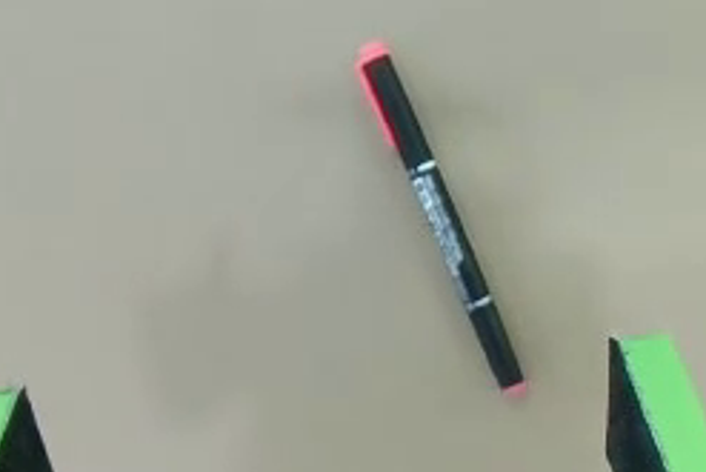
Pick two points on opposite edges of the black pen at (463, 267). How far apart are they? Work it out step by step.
Actual size ≈ 13.8 cm
Edge pixels: (366, 47), (519, 395)
Apparent size = sqrt((519 - 366)^2 + (395 - 47)^2) = 380 px
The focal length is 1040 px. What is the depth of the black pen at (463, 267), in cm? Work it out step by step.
Depth = focal length * actual size / apparent size = 1040 * 13.8 / 380 = 37.8 cm
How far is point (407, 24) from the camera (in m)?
0.38
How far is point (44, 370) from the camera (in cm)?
39.4
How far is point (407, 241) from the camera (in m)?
0.38
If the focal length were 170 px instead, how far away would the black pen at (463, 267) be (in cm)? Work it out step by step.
Depth = focal length * actual size / apparent size = 170 * 13.8 / 380 = 6.2 cm
